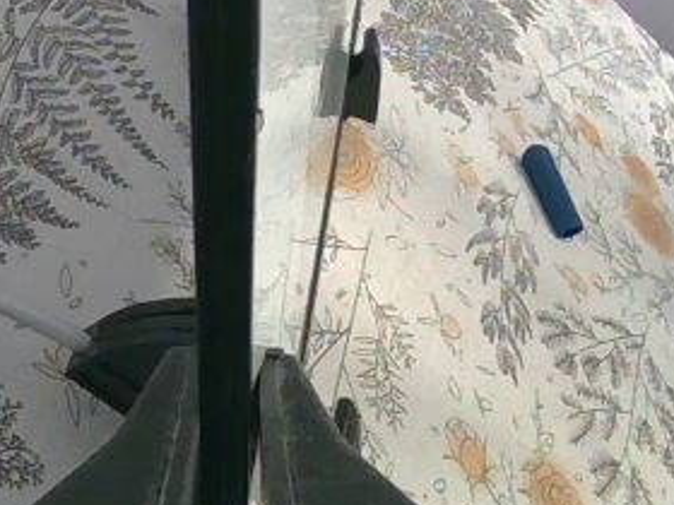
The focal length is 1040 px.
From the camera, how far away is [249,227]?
0.337 feet

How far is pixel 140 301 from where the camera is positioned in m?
0.266

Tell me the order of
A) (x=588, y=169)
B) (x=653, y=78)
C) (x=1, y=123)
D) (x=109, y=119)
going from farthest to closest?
(x=653, y=78) > (x=588, y=169) > (x=109, y=119) > (x=1, y=123)

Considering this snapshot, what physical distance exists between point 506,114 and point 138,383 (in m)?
0.303

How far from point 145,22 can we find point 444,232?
0.442 ft

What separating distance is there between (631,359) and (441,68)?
0.150 meters

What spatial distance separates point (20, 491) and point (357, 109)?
21.1cm

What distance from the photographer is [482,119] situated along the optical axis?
18.43 inches

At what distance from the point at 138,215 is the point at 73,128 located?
3.1 centimetres

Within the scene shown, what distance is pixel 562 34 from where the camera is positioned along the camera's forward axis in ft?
1.985

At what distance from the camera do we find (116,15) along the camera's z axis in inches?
12.89

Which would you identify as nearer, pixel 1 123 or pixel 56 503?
pixel 56 503

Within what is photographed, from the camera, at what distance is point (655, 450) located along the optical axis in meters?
0.408

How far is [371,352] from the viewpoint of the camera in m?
0.322

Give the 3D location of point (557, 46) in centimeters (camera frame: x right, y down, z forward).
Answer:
(12.1, -11.5, 58.6)

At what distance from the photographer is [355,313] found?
0.327 meters

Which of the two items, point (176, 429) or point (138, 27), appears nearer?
point (176, 429)

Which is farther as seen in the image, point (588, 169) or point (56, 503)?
point (588, 169)

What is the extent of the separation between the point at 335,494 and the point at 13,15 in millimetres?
240

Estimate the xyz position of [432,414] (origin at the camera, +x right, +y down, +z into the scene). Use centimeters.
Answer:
(2.9, 5.0, 32.6)

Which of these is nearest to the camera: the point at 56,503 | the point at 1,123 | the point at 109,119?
the point at 56,503

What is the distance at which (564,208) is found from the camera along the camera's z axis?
0.457m

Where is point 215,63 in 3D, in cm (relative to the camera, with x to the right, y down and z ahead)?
(-1.1, -1.7, 9.1)
